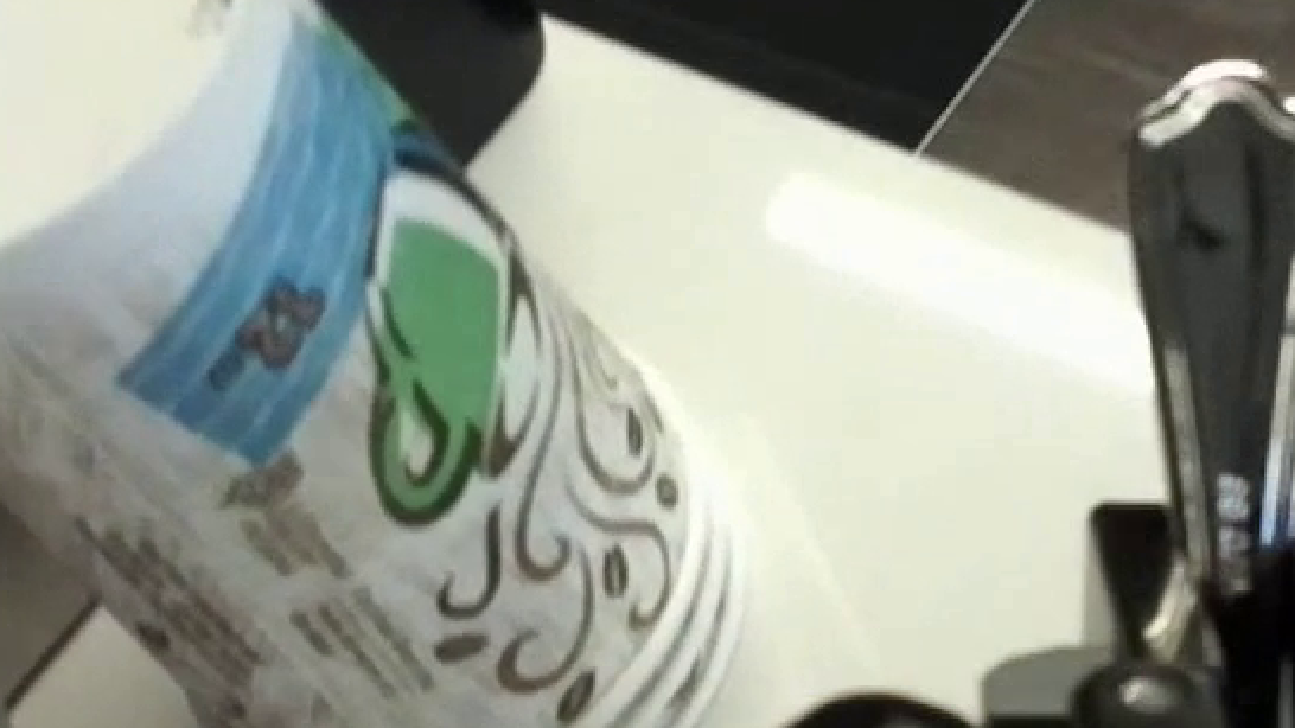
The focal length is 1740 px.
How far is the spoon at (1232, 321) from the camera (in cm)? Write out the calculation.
Real span ~ 5.1 cm
Edge pixels: (1232, 60), (1232, 603)
Span in pixels = 603 - 60 = 543 px
Distance from the camera = focal length * real span / span in pixels = 1740 * 5.1 / 543 = 16.3 cm
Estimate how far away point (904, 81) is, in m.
1.558
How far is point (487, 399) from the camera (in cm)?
21.8
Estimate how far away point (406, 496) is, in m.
0.212
